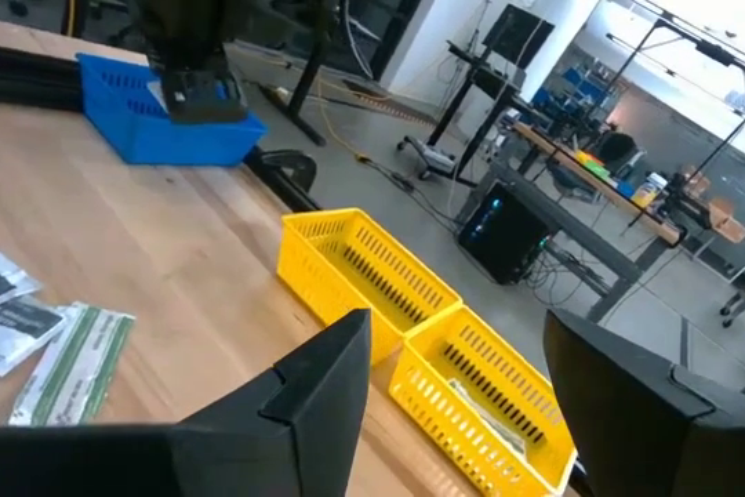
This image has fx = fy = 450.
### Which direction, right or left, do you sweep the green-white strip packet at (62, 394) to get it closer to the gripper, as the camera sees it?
Right

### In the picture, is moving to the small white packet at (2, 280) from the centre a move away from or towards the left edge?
Towards

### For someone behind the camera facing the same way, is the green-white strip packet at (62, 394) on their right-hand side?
No

